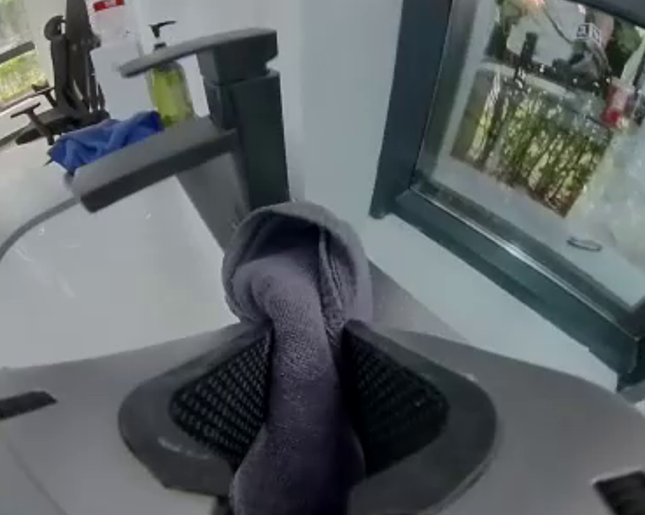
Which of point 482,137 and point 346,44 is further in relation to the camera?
point 482,137

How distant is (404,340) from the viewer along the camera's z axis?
0.096m

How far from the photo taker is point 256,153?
17.6 cm

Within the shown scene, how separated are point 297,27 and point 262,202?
0.791 feet

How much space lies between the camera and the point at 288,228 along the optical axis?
0.122 m

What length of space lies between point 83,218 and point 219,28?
16.93 inches

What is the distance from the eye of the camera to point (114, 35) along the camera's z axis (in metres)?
0.964

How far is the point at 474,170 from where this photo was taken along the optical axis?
622 millimetres

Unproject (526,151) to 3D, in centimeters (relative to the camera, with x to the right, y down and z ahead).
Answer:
(47.0, -21.6, 48.5)

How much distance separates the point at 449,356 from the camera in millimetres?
81

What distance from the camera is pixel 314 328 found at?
10.5 cm

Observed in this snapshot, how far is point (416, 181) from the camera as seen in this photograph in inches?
27.93

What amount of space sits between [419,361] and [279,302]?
0.057 m

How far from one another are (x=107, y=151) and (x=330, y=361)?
0.420 m

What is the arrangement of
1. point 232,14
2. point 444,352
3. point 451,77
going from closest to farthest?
point 444,352 → point 232,14 → point 451,77

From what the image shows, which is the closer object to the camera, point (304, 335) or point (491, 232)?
point (304, 335)

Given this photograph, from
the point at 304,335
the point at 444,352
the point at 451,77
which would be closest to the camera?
the point at 444,352

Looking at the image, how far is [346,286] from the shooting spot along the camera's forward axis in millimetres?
112

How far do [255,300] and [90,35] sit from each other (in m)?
2.425

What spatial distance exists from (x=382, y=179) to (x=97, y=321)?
59.4cm

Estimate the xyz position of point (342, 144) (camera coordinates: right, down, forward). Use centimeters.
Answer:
(3.8, -20.3, 44.8)

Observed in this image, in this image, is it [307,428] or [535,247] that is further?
[535,247]

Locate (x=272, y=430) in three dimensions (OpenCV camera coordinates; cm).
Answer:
(-2.0, 7.4, 10.7)
